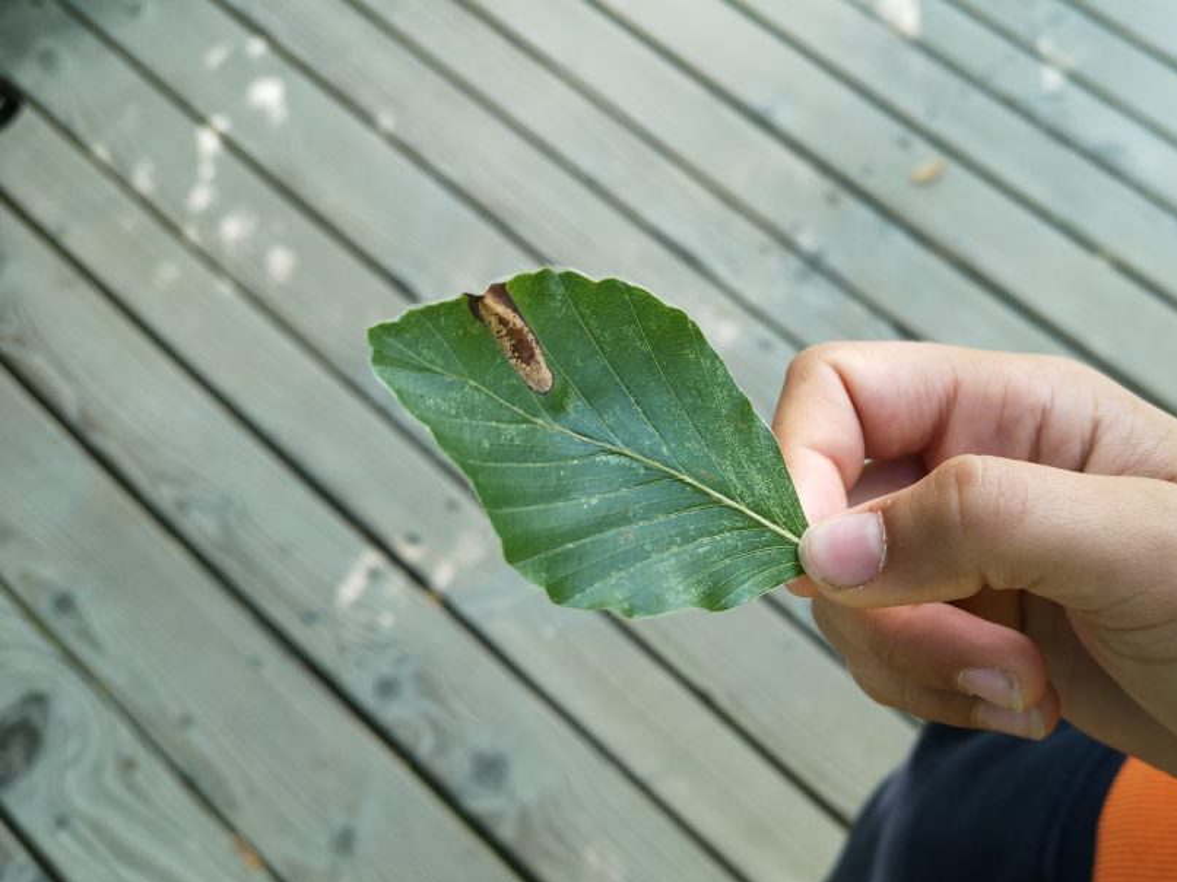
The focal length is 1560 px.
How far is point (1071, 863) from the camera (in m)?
0.280
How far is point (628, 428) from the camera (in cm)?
22.2
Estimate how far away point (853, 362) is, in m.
0.269
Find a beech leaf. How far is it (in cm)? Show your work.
Position in the image: (600, 443)
Opposite edges: (415, 308), (792, 577)
Apparent span = √((792 - 415)² + (577 - 308)²) = 463 px
Real span ≈ 6.5 cm
Depth = focal length · real span / apparent span = 1560 · 6.5 / 463 = 21.9 cm
